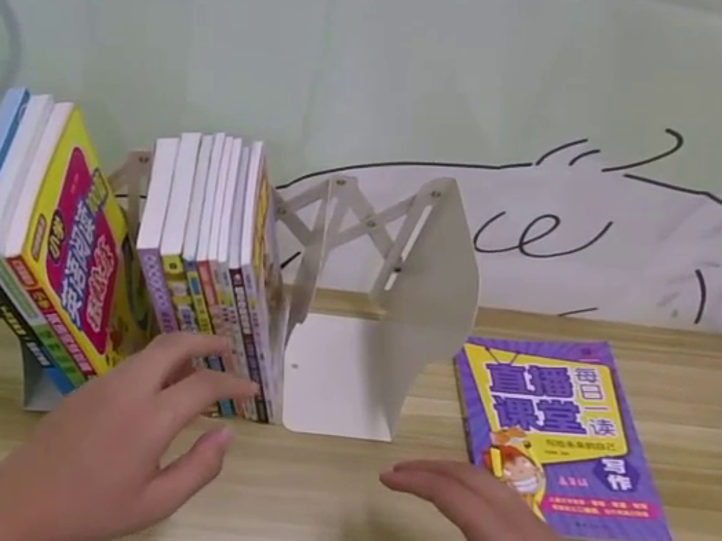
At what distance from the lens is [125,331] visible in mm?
505

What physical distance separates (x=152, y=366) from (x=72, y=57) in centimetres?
28.8

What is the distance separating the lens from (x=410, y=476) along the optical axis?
16.19 inches

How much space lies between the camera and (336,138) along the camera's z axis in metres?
0.554

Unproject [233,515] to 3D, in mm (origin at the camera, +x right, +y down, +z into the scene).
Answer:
(-95, 207, 492)

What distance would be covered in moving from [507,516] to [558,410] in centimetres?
26.7

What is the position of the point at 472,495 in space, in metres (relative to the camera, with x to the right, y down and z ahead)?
(0.063, 0.144, 0.397)

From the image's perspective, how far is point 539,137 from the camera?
58.7 centimetres

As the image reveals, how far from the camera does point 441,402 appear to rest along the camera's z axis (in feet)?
2.027

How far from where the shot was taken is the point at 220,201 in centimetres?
44.7

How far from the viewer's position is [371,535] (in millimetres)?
513

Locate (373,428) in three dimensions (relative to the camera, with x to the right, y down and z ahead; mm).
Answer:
(11, 151, 584)

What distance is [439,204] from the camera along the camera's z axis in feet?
1.846

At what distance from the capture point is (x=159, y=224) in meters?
0.414
